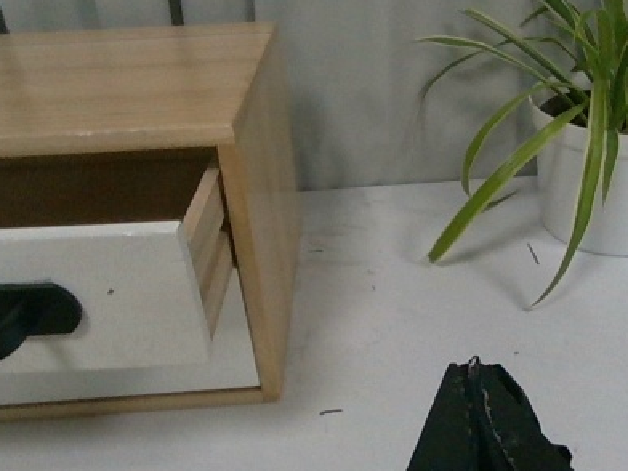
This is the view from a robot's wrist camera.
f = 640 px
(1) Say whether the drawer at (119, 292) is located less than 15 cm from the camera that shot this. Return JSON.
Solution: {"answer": false}
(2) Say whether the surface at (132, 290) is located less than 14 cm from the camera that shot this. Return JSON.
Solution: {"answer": false}
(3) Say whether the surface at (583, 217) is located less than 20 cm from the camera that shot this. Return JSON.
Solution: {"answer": false}
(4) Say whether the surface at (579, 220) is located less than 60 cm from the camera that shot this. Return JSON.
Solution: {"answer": true}
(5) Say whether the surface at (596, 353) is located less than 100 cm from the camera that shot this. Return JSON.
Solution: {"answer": true}
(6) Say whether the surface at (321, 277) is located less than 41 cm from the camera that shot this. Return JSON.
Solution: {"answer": false}
